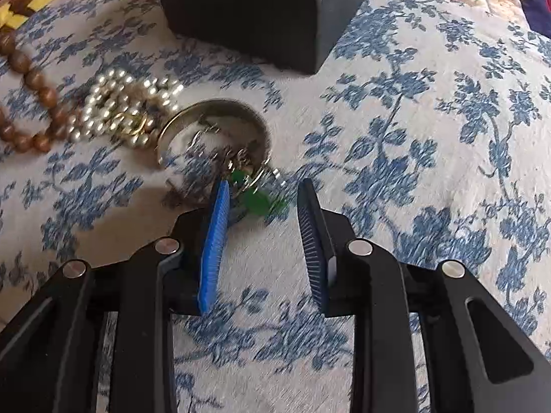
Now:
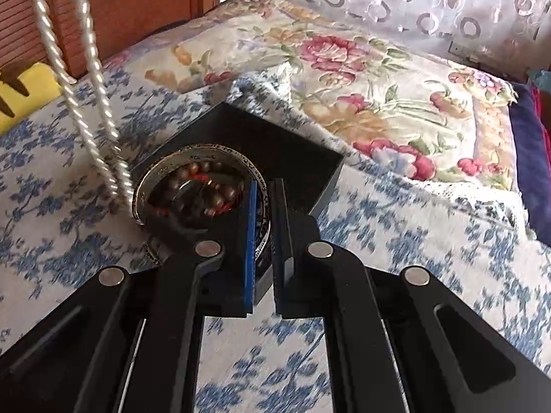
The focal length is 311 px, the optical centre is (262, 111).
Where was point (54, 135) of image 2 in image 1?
[73, 8]
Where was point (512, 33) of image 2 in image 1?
out of view
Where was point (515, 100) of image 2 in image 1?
out of view
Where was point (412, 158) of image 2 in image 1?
hidden
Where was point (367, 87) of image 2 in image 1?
out of view
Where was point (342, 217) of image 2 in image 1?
[383, 9]
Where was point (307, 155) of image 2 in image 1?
out of view
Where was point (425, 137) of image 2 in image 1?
hidden
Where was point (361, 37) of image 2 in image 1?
out of view
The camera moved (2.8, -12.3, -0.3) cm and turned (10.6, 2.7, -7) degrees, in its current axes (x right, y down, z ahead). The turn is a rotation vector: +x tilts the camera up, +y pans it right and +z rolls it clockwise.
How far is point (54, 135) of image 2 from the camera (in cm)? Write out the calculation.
Same point in image 1: (73, 8)
Lens distortion: too large to triangulate
Estimated depth ≈ 31.9 cm
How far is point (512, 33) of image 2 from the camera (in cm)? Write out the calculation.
Same point in image 1: out of view, so can't triangulate
Estimated depth ≈ 142.1 cm
